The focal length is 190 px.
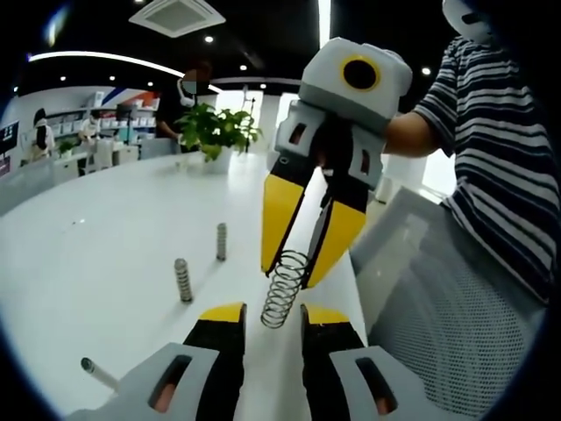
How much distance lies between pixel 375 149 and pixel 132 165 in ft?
3.892

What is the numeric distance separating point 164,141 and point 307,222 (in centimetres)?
126.9

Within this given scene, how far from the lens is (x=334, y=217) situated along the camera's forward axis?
3.64 inches

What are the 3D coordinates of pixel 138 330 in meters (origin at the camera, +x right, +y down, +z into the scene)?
(-0.144, 0.116, 0.124)

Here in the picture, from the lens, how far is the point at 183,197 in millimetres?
473

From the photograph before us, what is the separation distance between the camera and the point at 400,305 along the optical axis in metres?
0.195

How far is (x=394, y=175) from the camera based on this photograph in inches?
145.97

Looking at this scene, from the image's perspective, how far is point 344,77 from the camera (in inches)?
3.78

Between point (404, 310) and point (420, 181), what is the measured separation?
14.073 feet

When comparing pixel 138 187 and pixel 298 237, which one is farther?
pixel 138 187

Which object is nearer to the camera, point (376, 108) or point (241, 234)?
point (376, 108)

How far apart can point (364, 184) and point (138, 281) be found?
0.887 ft

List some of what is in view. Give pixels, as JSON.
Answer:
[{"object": "table", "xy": [87, 263]}, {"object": "spring", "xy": [282, 294]}]

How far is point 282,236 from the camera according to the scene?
8.6 cm

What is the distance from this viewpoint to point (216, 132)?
70.2 centimetres

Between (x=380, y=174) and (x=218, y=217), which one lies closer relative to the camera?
(x=380, y=174)

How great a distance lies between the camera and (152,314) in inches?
5.86

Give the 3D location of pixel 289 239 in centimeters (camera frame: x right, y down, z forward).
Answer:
(2.3, 4.2, 35.9)
